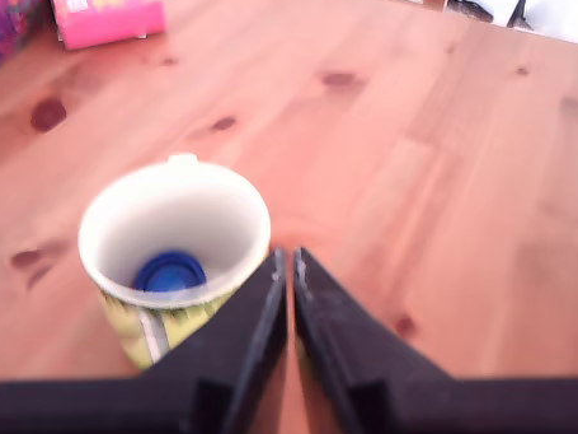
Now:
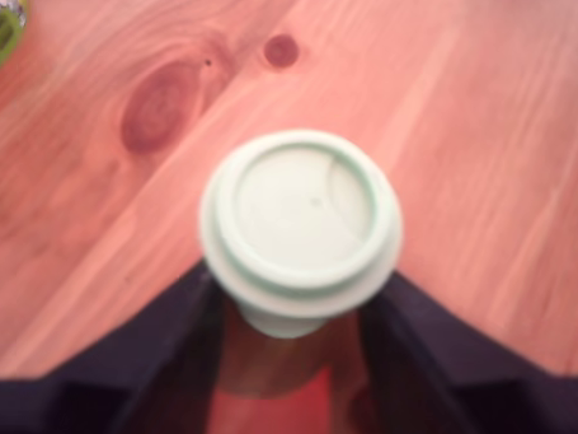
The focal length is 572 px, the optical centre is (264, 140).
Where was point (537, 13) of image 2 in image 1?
[552, 288]
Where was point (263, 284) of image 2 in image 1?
out of view
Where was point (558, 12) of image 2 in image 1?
[564, 286]
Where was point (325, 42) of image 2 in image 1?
[430, 318]
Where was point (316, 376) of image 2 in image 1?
out of view
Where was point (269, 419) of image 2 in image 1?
out of view
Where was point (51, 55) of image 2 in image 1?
hidden
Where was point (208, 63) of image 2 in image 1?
hidden
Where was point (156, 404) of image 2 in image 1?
on the gripper
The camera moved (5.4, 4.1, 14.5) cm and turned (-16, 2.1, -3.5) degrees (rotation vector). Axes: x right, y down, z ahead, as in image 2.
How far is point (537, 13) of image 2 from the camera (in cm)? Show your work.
Same point in image 1: (552, 288)
Lens distortion: small
Corrected for the turn = (552, 288) rotated by (16, -2.1, 3.5) degrees = (512, 140)
Disparity in y = 140 - 13 = 127 px
Pixels from centre = 140 - 140 = 0 px
Depth = (focal length * move down - pixels from centre * move ahead) / disparity = (572 * 4.1 - 0 * 14.5) / 127 = (2345.2 - 0) / 127 = 2345.2 / 127 = 18.5 cm
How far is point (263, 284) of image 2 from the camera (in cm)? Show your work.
Same point in image 1: out of view, so can't triangulate
Depth ≈ 9.2 cm
